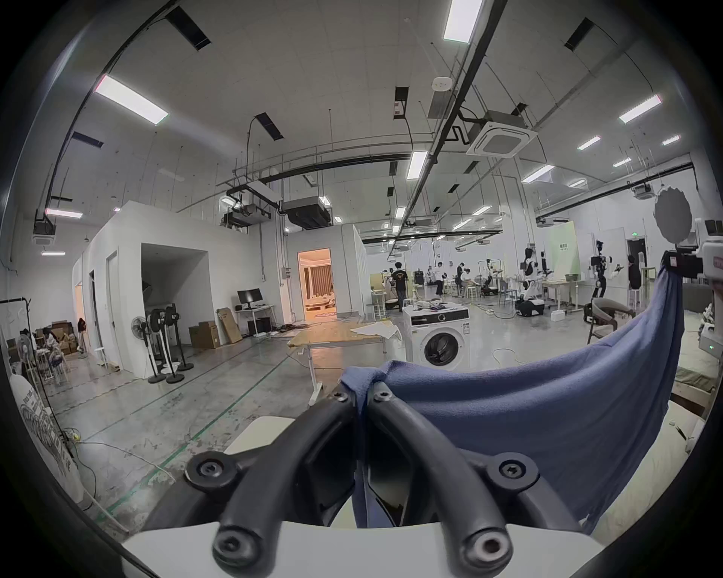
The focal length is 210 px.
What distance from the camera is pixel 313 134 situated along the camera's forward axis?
15.385 ft

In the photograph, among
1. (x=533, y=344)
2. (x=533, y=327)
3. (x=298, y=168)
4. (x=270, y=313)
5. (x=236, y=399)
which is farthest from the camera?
(x=270, y=313)

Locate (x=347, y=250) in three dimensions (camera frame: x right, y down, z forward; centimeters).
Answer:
(-46.6, -125.3, 682.7)

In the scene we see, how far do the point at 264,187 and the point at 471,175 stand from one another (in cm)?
798.0

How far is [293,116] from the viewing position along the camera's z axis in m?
3.833

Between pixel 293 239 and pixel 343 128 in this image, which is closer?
pixel 343 128

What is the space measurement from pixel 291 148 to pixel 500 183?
687.9 cm

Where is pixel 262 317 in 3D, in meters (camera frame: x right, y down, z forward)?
(-2.872, 0.820, 5.710)

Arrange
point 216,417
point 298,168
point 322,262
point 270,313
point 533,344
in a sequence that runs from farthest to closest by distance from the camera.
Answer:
point 322,262 → point 270,313 → point 298,168 → point 533,344 → point 216,417

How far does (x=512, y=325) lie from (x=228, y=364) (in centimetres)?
541.0

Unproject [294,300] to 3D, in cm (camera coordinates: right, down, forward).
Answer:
(-225.1, 38.0, 685.1)

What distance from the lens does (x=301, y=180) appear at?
6942 mm

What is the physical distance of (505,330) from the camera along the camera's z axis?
340.0cm

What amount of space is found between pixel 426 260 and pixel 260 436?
8004 mm

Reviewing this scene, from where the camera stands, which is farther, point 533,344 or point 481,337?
point 481,337

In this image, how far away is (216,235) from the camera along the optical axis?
4.547 metres

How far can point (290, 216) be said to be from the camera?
5.555 metres

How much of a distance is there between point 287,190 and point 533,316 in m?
7.901

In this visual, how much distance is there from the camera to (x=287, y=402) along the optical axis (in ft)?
6.509

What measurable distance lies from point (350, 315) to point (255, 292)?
118.63 inches

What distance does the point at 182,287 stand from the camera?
4295 millimetres

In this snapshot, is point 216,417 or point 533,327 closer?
point 216,417

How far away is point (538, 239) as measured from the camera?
5.432m
